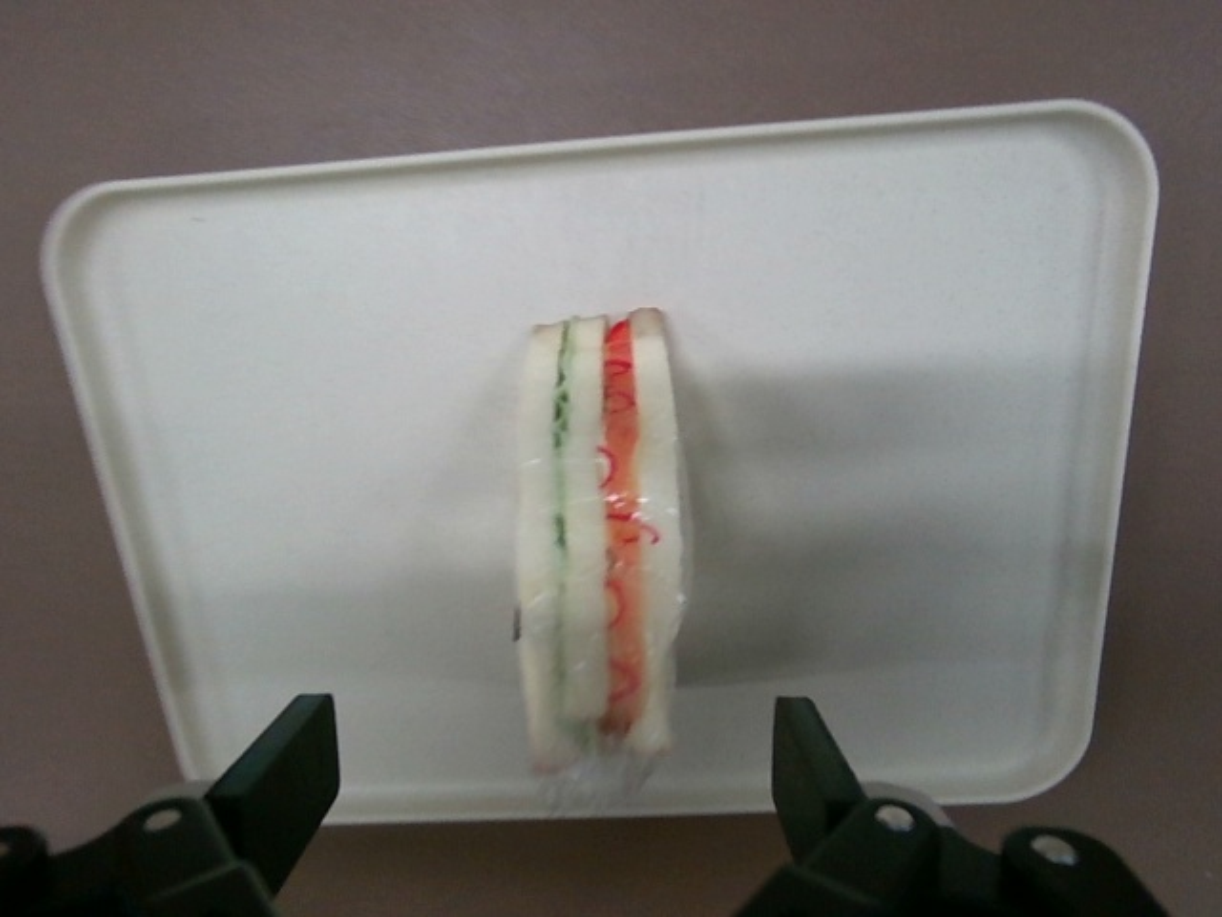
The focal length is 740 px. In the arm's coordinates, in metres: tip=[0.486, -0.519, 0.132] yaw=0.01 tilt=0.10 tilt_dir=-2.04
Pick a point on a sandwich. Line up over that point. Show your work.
Sandwich: at (596, 545)
Where the gripper would land: (576, 629)
Error right in the image ~ 0.005 m
Error up in the image ~ 0.022 m
Image right, in the arm's axes = (cos(yaw), sin(yaw)) = (cos(0.01), sin(0.01)) = (1.000, 0.010)
Image up, in the arm's axes = (-sin(yaw), cos(yaw)) = (-0.010, 1.000)
Move = error right * image right + error up * image up = 0.005 * (1.000, 0.010) + 0.022 * (-0.010, 1.000) = (0.005, 0.022) m
Goal = tip + move = (0.486, -0.519) + (0.005, 0.022) = (0.491, -0.497) m
Distance to move = sqrt(0.005**2 + 0.022**2) = 0.023 m
Lined up to begin with (within 0.02 m)? 0.023 >= 0.02, so no
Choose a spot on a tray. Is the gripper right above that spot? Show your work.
Tray: at (289, 383)
Where the gripper would land: (576, 629)
Error right in the image ~ -0.115 m
Error up in the image ~ 0.053 m
Image right, in the arm's axes = (cos(yaw), sin(yaw)) = (cos(0.01), sin(0.01)) = (1.000, 0.010)
Image up, in the arm's axes = (-sin(yaw), cos(yaw)) = (-0.010, 1.000)
Move = error right * image right + error up * image up = -0.115 * (1.000, 0.010) + 0.053 * (-0.010, 1.000) = (-0.116, 0.052) m
Goal = tip + move = (0.486, -0.519) + (-0.116, 0.052) = (0.370, -0.467) m
Distance to move = sqrt((-0.116)**2 + 0.052**2) = 0.127 m
Lined up (within 0.02 m)? 0.127 >= 0.02, so no
